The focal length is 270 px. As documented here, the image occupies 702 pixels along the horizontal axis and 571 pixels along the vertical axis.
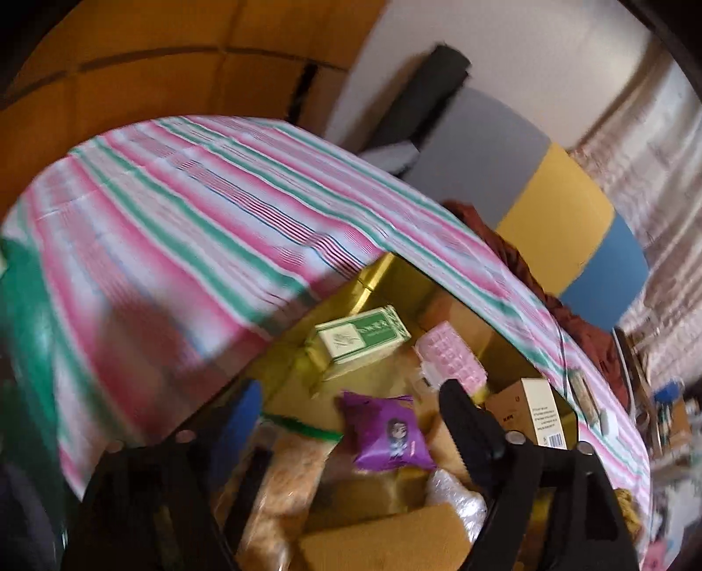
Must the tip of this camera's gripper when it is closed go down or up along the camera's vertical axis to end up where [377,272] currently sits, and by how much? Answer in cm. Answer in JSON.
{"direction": "up", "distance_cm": 6.6}

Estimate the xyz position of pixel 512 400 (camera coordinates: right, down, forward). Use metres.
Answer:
(0.144, 0.082, 0.195)

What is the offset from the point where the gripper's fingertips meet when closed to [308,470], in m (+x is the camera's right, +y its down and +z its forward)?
(-0.021, 0.053, -0.006)

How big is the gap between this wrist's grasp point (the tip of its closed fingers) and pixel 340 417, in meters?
0.063

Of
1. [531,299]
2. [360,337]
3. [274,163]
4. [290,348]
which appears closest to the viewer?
[290,348]

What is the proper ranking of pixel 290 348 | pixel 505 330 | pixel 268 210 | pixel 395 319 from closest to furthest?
1. pixel 290 348
2. pixel 395 319
3. pixel 268 210
4. pixel 505 330

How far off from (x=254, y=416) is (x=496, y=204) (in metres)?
0.969

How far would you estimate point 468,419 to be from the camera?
8.9cm

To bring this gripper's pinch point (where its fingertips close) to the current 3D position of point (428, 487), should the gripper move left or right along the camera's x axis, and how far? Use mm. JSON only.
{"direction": "right", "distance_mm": 50}

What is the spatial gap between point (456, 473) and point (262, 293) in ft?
0.659

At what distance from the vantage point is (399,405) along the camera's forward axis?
16.5 cm

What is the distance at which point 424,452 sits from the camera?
14.7 centimetres

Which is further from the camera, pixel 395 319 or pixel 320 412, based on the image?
pixel 395 319

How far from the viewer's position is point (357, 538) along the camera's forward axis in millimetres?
88

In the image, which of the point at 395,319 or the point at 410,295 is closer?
the point at 395,319

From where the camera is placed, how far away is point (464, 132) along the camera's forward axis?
0.720m

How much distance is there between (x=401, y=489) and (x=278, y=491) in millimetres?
91

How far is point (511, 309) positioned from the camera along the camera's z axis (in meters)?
0.329

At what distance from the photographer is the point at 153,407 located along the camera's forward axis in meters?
0.127

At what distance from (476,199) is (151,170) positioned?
919 mm

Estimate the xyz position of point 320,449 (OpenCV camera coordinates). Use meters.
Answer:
(-0.016, 0.079, 0.136)

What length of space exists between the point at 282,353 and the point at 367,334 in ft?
0.205

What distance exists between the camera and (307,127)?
980 mm

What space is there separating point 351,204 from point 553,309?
454 mm

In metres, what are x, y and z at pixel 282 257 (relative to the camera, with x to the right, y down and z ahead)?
(-0.063, -0.047, 0.247)

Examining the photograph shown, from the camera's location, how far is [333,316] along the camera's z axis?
21.4cm

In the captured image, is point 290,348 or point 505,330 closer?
point 290,348
